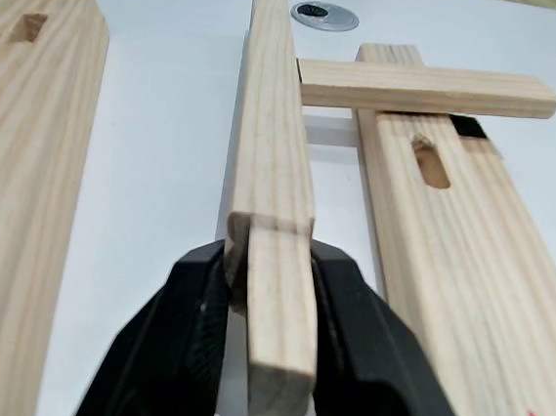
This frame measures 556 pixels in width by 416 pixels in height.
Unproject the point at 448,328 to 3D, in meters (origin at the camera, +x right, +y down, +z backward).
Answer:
(0.049, 0.035, -0.085)

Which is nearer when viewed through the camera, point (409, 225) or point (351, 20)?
point (409, 225)

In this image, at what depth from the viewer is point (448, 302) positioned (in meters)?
0.091

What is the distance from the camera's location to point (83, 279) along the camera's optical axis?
99mm

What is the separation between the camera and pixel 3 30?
139 millimetres

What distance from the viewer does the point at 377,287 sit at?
11.2 centimetres

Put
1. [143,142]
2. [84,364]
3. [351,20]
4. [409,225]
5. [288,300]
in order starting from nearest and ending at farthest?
[288,300]
[84,364]
[409,225]
[143,142]
[351,20]

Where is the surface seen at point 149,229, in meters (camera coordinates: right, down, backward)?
(-0.049, 0.009, -0.112)

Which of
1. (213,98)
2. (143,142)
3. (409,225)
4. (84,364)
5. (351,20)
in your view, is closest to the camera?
(84,364)

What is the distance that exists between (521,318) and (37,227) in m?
0.151

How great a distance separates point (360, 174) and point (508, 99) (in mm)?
73

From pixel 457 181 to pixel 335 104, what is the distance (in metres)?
0.063

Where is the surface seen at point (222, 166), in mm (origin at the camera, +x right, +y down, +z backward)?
(-26, -19, -137)

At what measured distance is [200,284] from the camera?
67mm

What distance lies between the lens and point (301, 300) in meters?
0.064

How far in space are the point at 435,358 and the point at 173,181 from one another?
0.113 m

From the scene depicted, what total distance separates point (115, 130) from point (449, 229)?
0.151m

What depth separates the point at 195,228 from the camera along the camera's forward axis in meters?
0.114

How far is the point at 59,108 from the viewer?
11.0cm

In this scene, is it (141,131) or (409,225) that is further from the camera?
(141,131)

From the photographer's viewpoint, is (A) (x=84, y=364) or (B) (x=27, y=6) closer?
(A) (x=84, y=364)

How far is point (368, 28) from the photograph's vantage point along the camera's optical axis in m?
0.262

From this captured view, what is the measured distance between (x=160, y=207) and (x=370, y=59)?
0.146 meters
